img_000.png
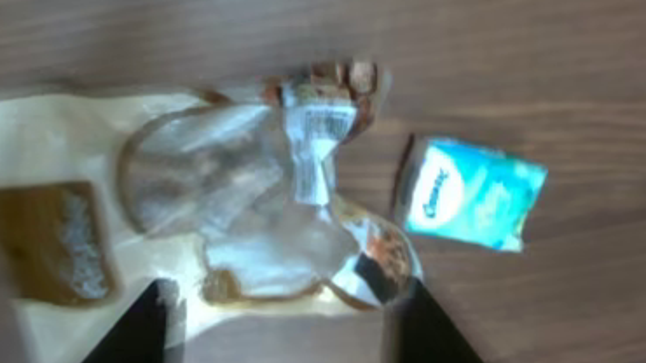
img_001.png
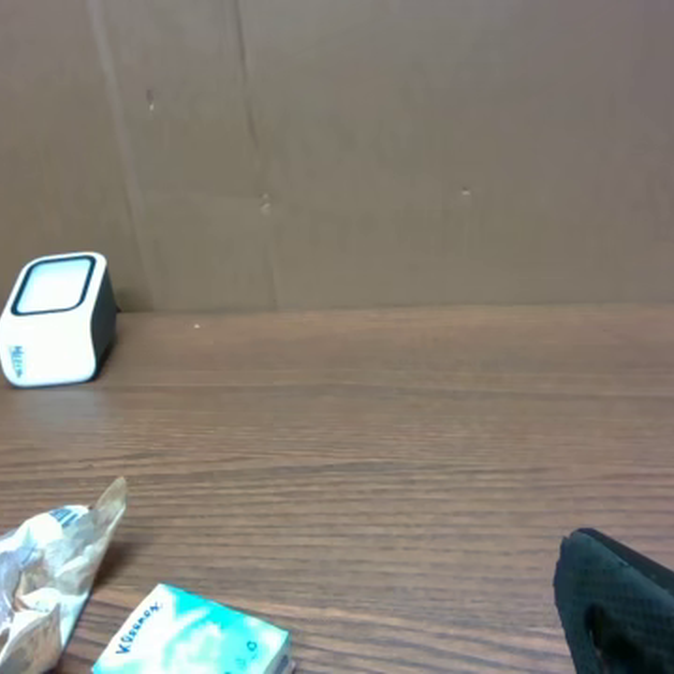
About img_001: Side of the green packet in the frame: left.
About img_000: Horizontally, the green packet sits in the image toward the right.
